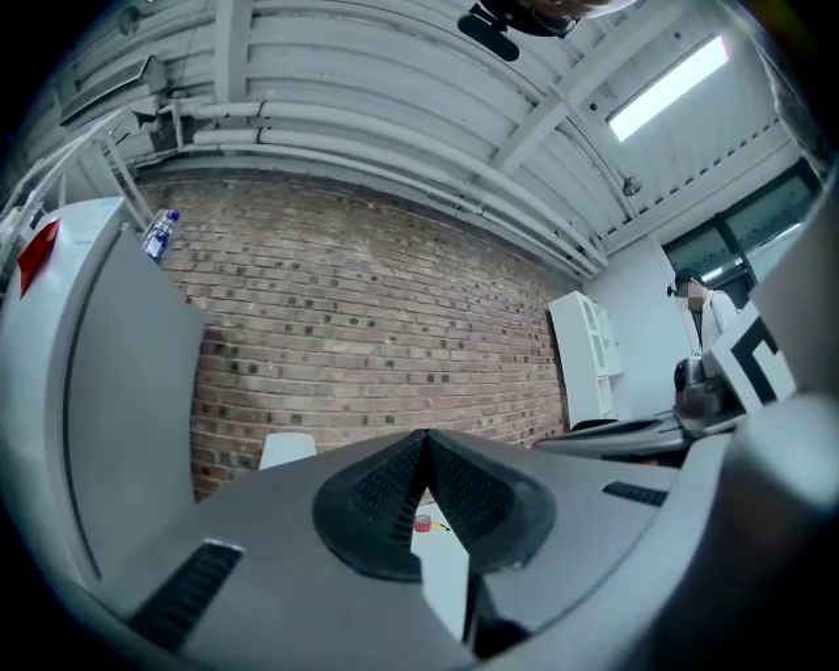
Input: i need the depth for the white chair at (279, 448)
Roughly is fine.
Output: About 44 centimetres.
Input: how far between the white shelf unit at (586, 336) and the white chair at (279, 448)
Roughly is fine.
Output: About 174 centimetres.
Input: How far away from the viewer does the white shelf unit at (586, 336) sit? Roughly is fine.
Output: About 115 centimetres.
